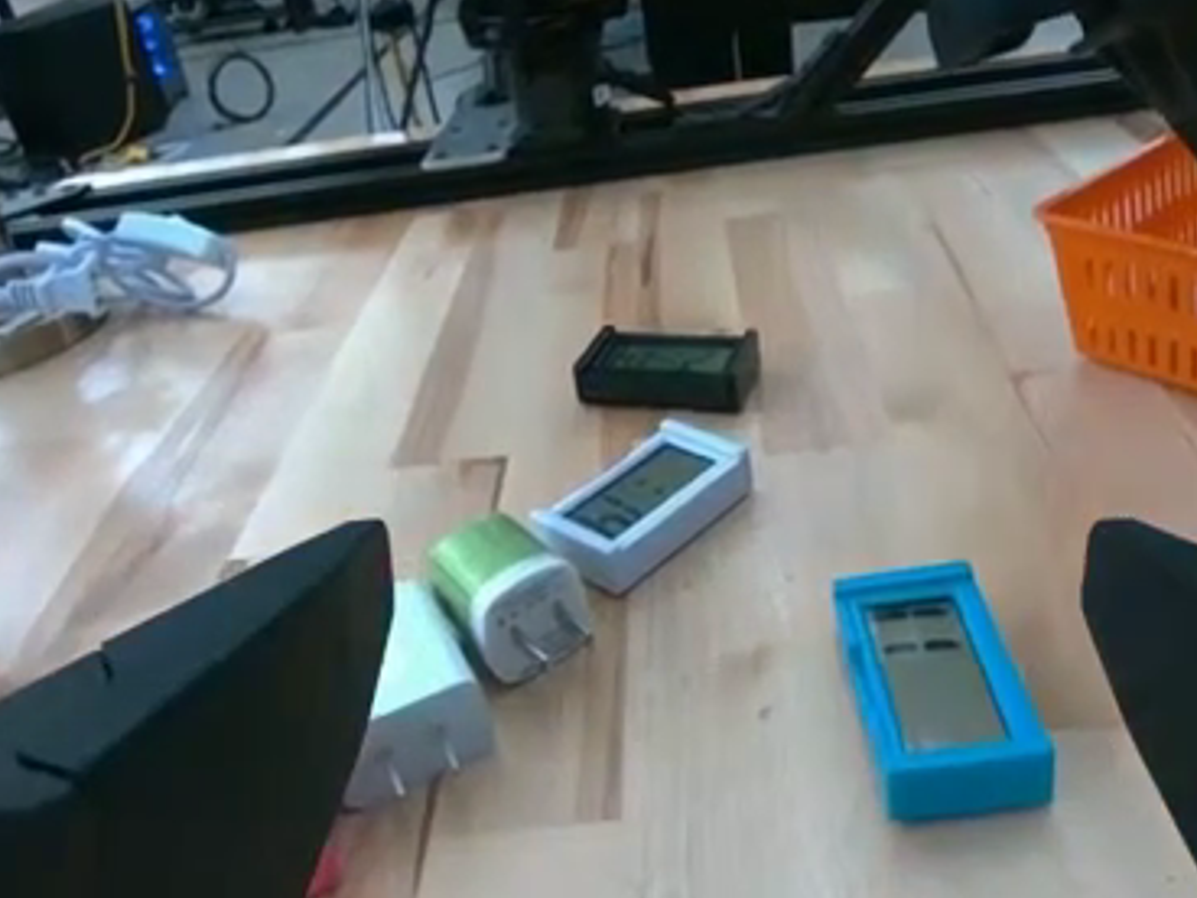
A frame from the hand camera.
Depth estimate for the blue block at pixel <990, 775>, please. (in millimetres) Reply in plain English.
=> Looking through the camera, the blue block at pixel <990, 775> is about 213 millimetres away.
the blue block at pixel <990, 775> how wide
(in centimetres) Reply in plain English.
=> The estimated width of the blue block at pixel <990, 775> is 3.6 centimetres.
